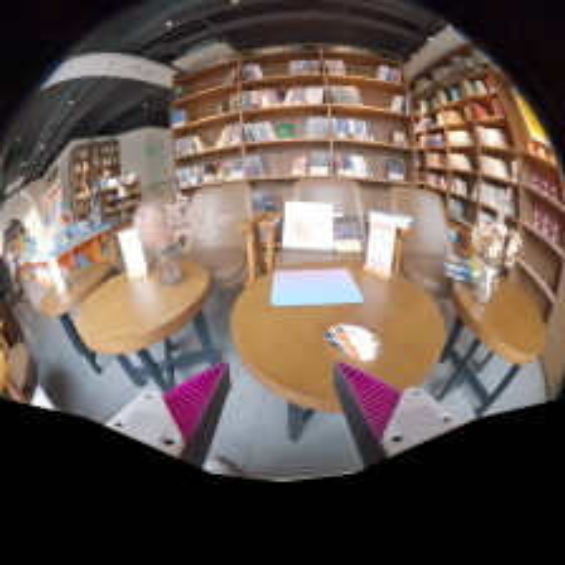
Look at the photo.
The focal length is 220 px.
Find a light blue mat and give the pixel.
(316,288)

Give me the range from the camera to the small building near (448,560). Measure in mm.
Not found.

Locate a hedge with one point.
Not in this picture.

What's the difference between how far the point at (374,256) is and how far the round wooden table near (266,346) is from the camera, in mm?
About 261 millimetres.

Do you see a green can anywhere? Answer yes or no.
No.

